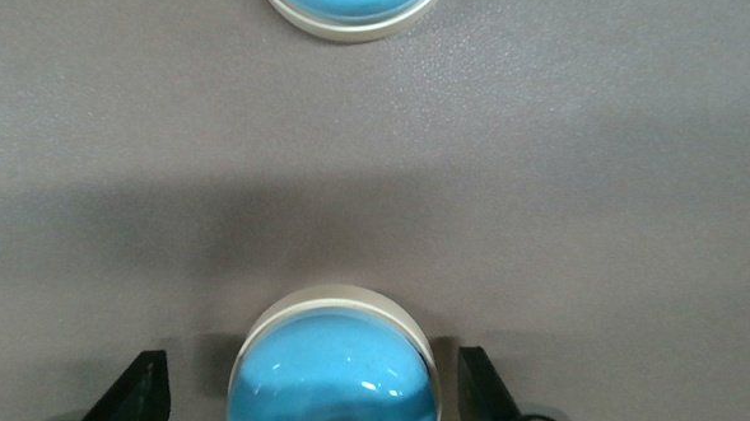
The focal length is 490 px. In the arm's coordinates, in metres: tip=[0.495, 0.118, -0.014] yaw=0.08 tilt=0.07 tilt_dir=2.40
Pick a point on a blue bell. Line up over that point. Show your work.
Blue bell: pixel (332, 393)
Spot straight below the gripper: (313, 357)
Offset right in the image ≈ 0.009 m
Offset up in the image ≈ 0.010 m, ignoring height (the point only appears below the landing spot because of the viewpoint)
Image right, in the arm's axes = (cos(yaw), sin(yaw)) = (cos(0.08), sin(0.08)) = (0.997, 0.080)
Image up, in the arm's axes = (-sin(yaw), cos(yaw)) = (-0.080, 0.997)
Move = offset right × image right + offset up × image up = 0.009 × (0.997, 0.080) + 0.010 × (-0.080, 0.997) = (0.008, 0.011) m
Goal = tip + move = (0.495, 0.118) + (0.008, 0.011) = (0.503, 0.129) m
Distance to move = √(0.008² + 0.011²) = 0.014 m
Lined up before moving (within 0.02 m)? 0.014 < 0.02, so yes
